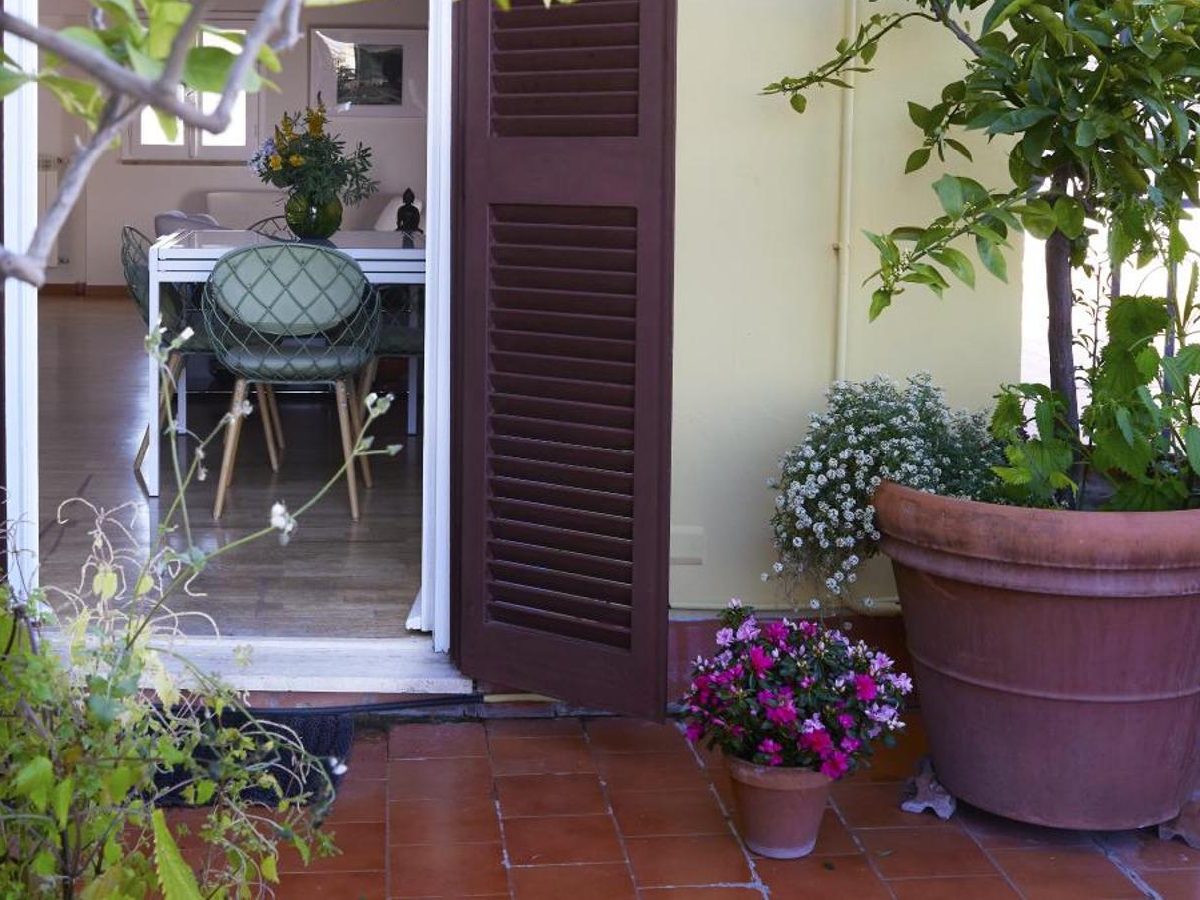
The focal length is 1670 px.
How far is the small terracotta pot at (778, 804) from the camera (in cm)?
306.6
